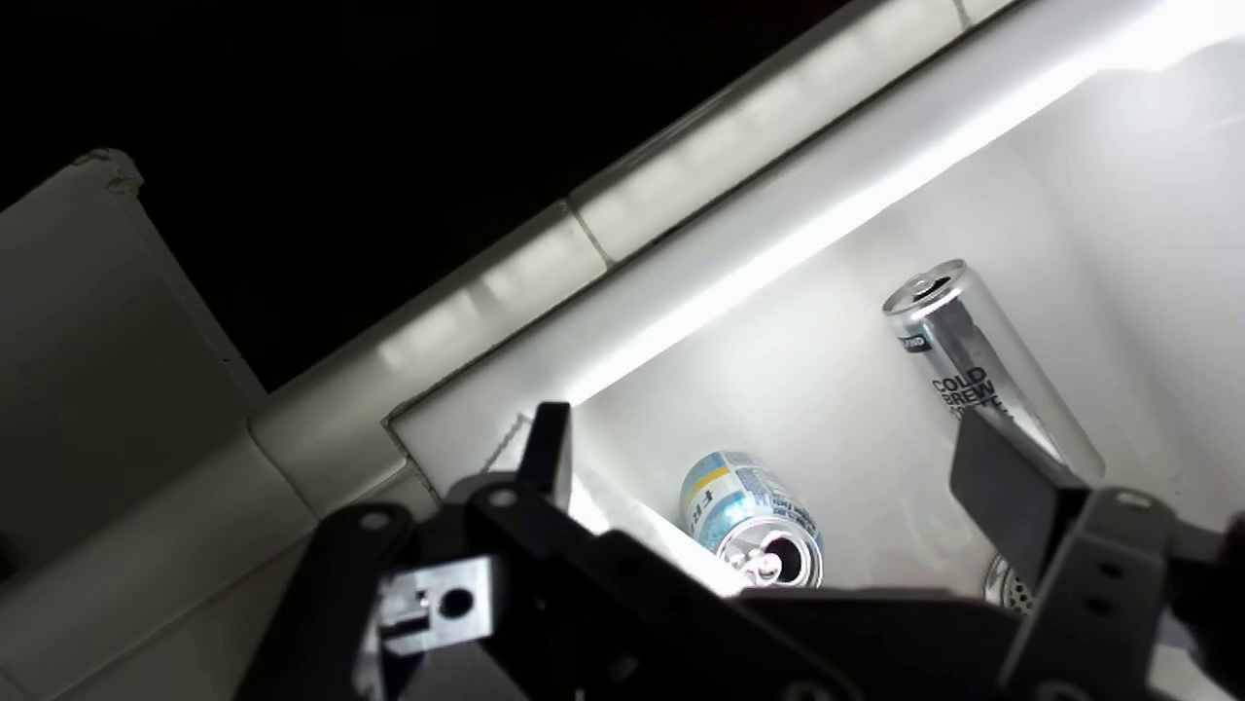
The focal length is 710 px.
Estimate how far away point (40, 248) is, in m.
0.39
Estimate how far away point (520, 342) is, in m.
0.27
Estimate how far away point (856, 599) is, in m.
0.10
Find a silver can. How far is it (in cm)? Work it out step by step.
Position in the image: (957, 334)
Endpoints: (950, 414), (1033, 358)
Apparent size = sqrt((1033 - 950)**2 + (414 - 358)**2) = 100 px
True size ~ 5.7 cm
Distance from the camera = focal length * true size / apparent size = 710 * 5.7 / 100 = 40.5 cm
